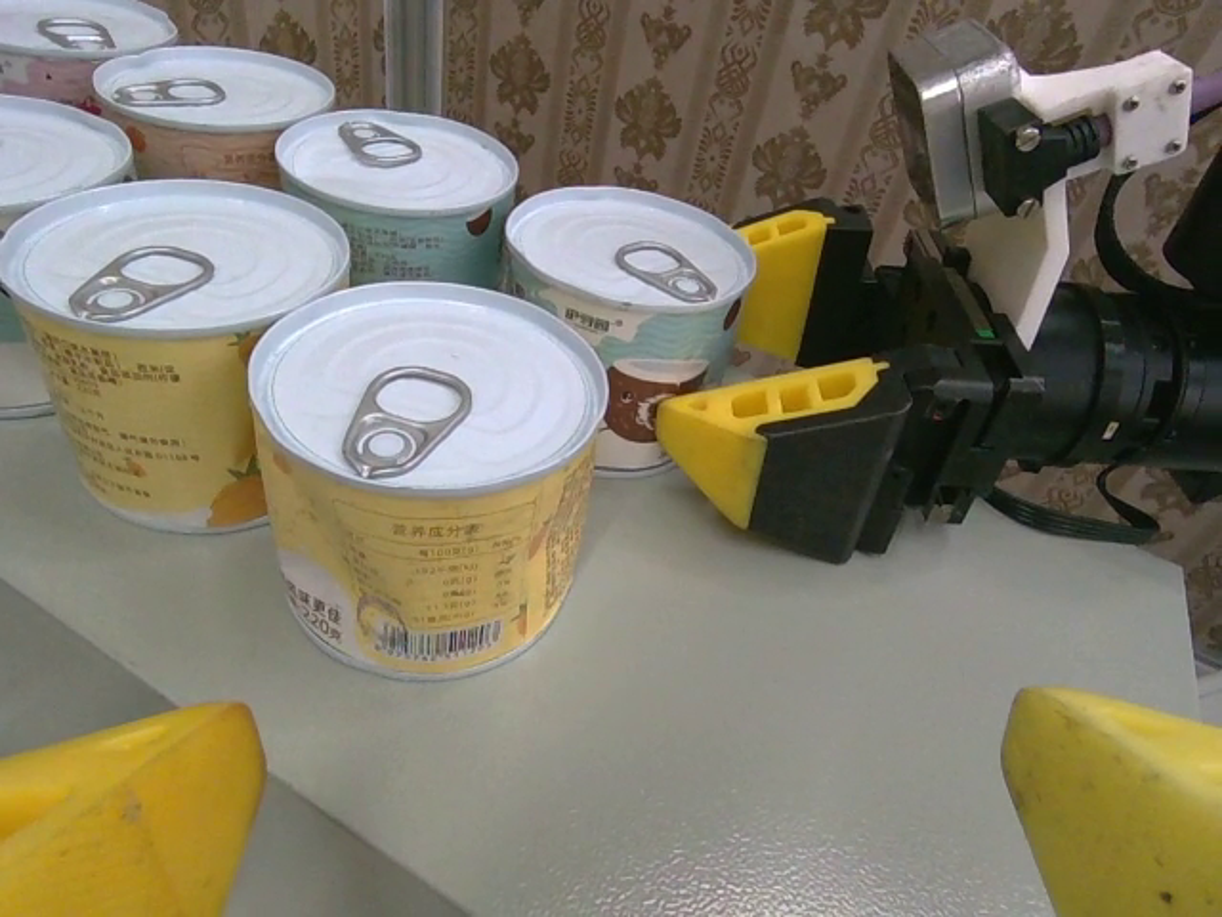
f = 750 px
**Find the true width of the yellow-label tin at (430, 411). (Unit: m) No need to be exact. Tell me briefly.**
The yellow-label tin at (430, 411): about 0.07 m.

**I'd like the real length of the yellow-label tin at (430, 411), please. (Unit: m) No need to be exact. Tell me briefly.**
0.10 m.

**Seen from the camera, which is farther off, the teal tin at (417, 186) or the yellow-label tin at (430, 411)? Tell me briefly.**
Farther: the teal tin

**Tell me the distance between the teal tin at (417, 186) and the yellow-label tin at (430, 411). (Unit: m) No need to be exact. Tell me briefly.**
approx 0.11 m

